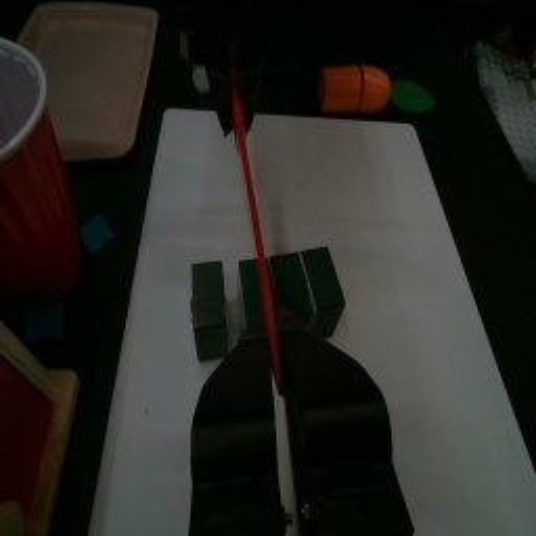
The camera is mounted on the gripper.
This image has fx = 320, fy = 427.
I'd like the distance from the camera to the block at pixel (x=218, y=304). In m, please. About 0.201 meters.
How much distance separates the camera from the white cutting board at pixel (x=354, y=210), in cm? About 29.7 centimeters.
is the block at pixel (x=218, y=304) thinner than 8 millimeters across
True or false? False.
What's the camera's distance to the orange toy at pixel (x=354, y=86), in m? About 0.346 meters.
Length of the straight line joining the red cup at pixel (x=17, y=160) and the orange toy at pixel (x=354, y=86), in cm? About 30.6 centimeters.
